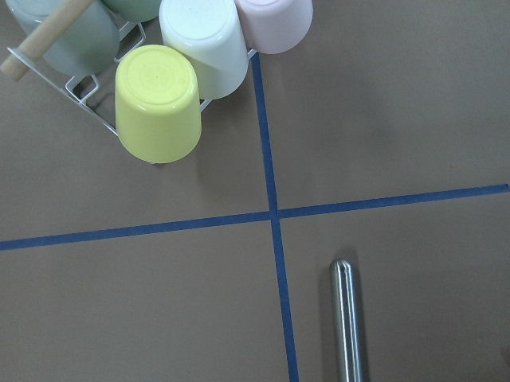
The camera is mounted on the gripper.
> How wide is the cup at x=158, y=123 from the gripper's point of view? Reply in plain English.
The true width of the cup at x=158, y=123 is 6.1 centimeters.
